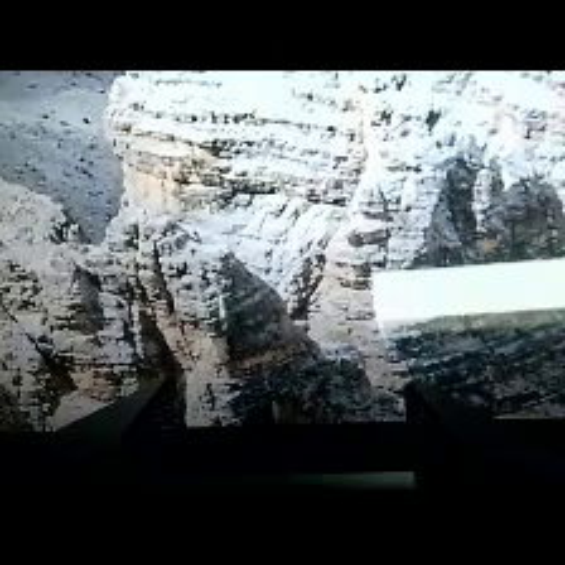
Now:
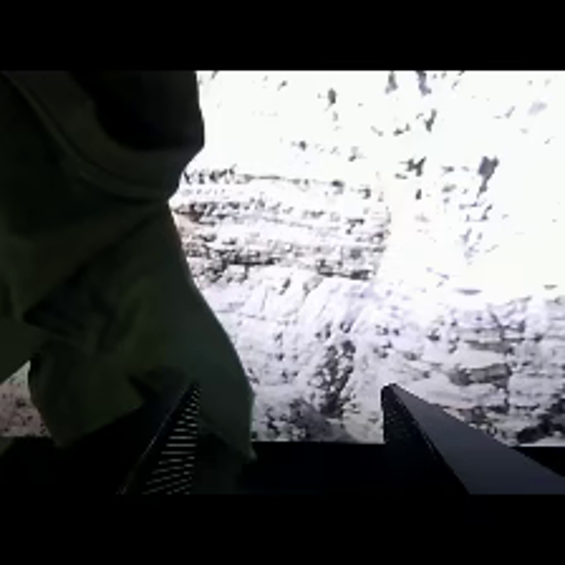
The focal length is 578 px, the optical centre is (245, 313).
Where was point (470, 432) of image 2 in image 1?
on the gripper
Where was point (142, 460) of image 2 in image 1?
on the gripper
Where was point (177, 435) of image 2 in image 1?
on the gripper
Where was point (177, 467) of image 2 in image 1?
on the gripper
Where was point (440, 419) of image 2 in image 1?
on the gripper
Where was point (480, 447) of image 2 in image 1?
on the gripper
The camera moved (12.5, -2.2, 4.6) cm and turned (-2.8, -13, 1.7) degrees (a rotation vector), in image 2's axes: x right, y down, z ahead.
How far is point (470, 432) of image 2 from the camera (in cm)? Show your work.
In image 1: it moves with the camera, so can't triangulate
Depth ≈ 12.4 cm
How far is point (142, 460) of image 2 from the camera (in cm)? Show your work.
In image 1: it moves with the camera, so can't triangulate
Depth ≈ 11.9 cm
